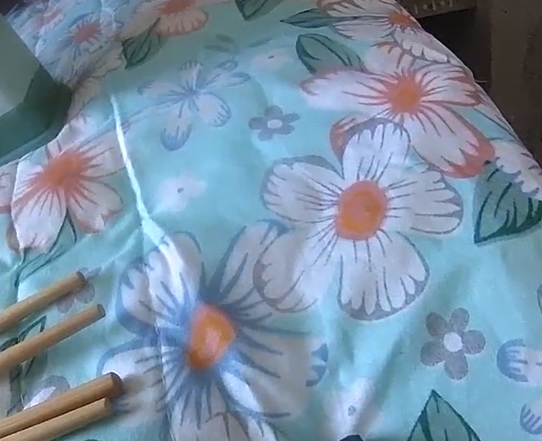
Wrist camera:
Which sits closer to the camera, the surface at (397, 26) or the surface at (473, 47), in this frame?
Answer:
surface at (397, 26)
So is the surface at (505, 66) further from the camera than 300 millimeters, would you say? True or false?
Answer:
True
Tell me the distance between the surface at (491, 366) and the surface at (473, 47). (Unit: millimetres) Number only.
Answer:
552
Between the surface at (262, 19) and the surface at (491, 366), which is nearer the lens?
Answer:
surface at (491, 366)
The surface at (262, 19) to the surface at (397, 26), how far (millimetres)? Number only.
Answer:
64
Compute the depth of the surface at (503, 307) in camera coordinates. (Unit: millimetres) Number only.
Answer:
116
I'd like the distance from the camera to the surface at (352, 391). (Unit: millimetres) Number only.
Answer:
110
